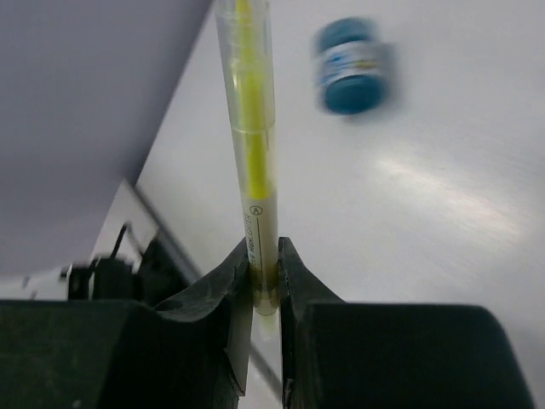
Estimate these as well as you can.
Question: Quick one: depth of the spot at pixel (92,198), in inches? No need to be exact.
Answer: 26

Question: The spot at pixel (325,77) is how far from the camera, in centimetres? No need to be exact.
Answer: 32

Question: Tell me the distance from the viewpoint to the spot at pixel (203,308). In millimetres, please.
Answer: 72

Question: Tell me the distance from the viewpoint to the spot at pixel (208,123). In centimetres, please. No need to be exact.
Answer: 54

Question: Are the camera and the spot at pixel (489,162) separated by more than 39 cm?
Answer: No

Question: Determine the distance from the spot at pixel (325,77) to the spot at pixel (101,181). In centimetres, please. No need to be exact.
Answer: 54

